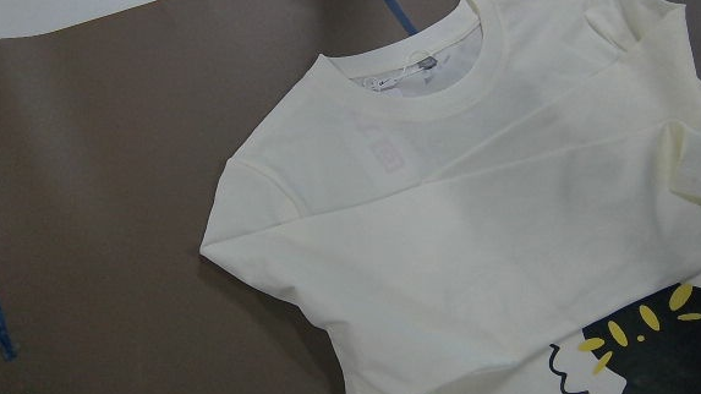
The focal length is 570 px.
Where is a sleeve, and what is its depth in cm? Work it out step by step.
Pixel: (437, 283)
Opposite edges: (453, 177), (499, 368)
Size in pixels = √((499 − 453)² + (368 − 177)²) = 196 px
True size ≈ 14.7 cm
Distance from the camera = focal length × true size / size in pixels = 570 × 14.7 / 196 = 42.8 cm
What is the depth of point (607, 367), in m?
0.40
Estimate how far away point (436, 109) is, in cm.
49.1
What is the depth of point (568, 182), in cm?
46.6
